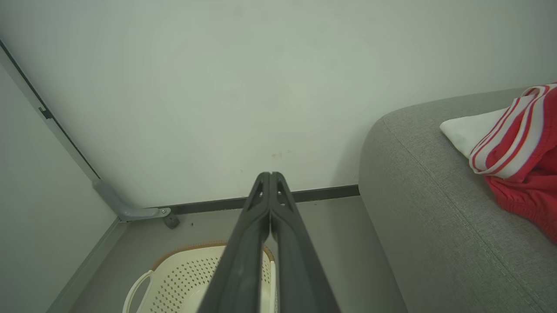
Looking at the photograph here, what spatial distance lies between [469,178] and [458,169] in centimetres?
2.1

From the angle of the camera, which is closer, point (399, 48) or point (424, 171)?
point (424, 171)

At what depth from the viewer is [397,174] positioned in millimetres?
368

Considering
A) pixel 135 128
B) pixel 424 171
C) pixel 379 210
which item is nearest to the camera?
pixel 424 171

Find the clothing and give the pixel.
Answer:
(518, 148)

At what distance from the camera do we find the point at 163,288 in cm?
49.8

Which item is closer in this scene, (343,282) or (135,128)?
(343,282)

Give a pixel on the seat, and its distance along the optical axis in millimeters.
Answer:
(426, 217), 288 millimeters

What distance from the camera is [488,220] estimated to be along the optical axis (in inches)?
8.76

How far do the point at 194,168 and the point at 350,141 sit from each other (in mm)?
501

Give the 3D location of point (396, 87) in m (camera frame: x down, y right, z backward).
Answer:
(-0.207, 0.280, -0.507)

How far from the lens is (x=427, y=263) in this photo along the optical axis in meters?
0.280

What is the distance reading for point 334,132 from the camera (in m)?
0.595

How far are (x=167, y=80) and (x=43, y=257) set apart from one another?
1.954 ft

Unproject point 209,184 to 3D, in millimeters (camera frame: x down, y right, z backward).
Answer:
(41, -244, -748)

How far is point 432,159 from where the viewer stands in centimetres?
31.8

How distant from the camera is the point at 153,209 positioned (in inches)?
31.29

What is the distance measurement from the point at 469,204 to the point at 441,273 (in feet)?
0.299

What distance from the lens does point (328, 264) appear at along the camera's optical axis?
564 mm
